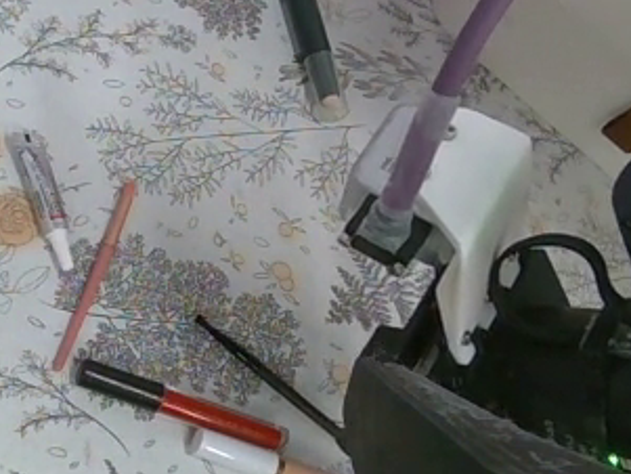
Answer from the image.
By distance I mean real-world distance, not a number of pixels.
the spot at <355, 131> distance from the spot at <244, 229> - 10 centimeters
nearest pick (the spot at <510, 393>, the spot at <53, 273>) - the spot at <510, 393>
distance from camera to the spot at <355, 131> - 54 centimeters
the spot at <49, 233> depth (from camera) - 41 centimeters
depth to the spot at <172, 464> - 40 centimeters
true distance the spot at <70, 196> to the spot at <53, 273> - 4 centimeters
camera-to-spot at <244, 229> distance - 47 centimeters
estimated depth of the spot at <70, 196> - 43 centimeters
